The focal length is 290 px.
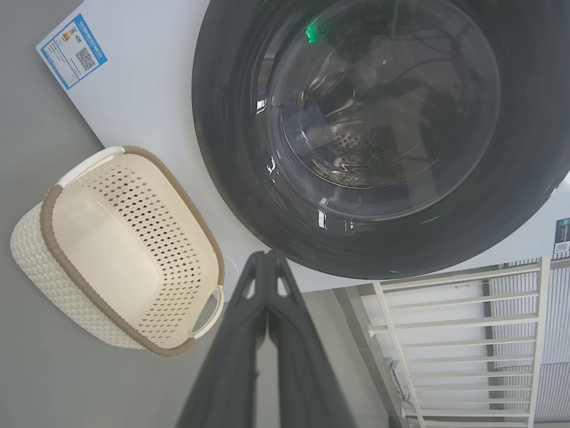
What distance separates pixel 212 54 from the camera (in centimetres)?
32.4

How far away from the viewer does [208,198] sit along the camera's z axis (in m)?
0.512

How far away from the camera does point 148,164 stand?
17.91 inches

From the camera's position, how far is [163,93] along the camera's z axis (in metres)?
0.411

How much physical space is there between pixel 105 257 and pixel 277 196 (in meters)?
0.302

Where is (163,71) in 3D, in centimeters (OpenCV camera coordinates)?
(-17.0, -20.0, 39.2)

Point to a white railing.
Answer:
(459, 333)

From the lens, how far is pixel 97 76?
0.410 meters

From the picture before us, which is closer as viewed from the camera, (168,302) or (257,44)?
(257,44)

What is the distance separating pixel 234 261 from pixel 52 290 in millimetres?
322

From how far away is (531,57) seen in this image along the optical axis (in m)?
0.295

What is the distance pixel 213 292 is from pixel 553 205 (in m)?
0.502

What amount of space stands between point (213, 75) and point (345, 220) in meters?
0.269

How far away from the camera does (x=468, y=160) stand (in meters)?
0.371

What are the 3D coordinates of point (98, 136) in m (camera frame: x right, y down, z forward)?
(-0.314, -0.130, 0.469)

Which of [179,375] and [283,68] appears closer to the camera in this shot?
[283,68]

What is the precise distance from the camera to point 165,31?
14.18 inches
